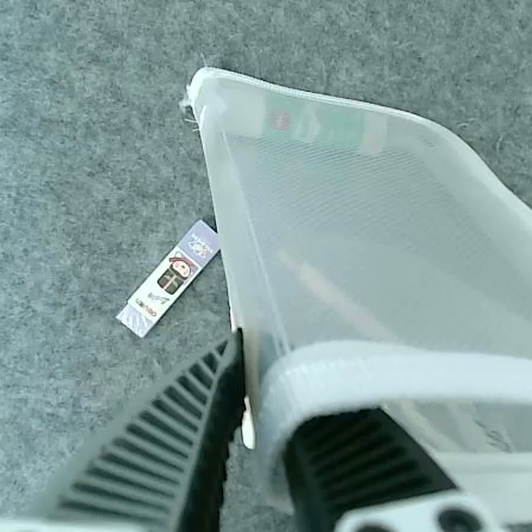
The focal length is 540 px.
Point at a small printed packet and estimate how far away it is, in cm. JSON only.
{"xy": [198, 247], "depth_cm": 25.6}
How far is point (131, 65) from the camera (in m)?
0.25
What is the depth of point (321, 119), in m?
0.26
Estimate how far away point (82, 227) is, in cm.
24.8
